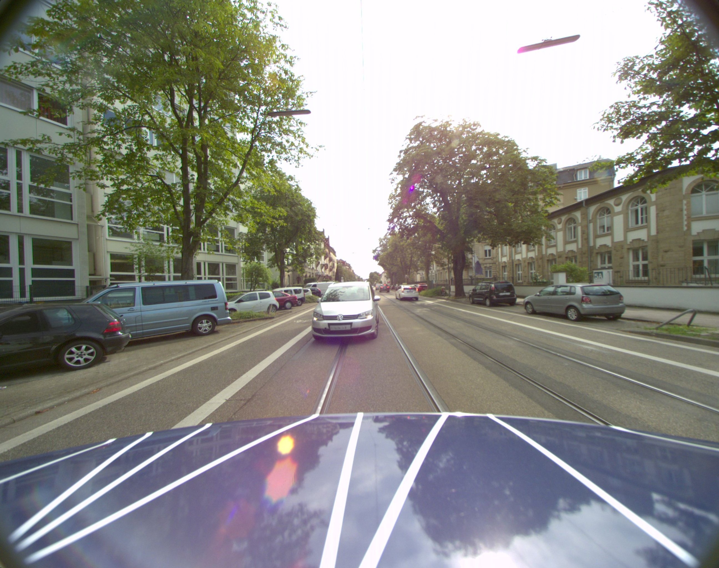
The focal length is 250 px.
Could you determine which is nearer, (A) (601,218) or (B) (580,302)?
(B) (580,302)

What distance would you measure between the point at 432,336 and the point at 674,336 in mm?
6339

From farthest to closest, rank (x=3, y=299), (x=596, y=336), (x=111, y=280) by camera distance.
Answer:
(x=111, y=280)
(x=3, y=299)
(x=596, y=336)

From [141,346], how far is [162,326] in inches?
46.6

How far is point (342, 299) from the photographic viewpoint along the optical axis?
8.75 metres

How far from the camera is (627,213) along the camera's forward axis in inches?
713

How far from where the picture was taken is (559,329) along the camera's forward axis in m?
8.73

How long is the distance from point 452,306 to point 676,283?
43.1 ft

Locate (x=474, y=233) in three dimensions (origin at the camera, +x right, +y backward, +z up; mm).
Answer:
(10260, -22753, 4758)

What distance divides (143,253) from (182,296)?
10078 millimetres

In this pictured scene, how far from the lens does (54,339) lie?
5.12m

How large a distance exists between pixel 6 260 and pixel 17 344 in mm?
12596

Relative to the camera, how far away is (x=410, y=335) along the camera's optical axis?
8.13 metres

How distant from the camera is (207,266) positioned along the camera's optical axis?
2355 centimetres

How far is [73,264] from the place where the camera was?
12.3 metres

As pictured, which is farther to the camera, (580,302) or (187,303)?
(580,302)

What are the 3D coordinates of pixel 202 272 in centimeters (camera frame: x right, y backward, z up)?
(-1455, -2320, 129)

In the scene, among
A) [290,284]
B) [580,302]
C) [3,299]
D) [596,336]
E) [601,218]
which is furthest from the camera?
[290,284]

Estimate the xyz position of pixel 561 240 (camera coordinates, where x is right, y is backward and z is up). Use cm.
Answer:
(1920, -2422, 449)

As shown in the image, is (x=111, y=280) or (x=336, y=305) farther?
(x=111, y=280)

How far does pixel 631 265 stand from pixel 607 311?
14.2 m

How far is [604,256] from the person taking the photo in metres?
20.5

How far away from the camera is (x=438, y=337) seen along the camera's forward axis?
7.69 meters
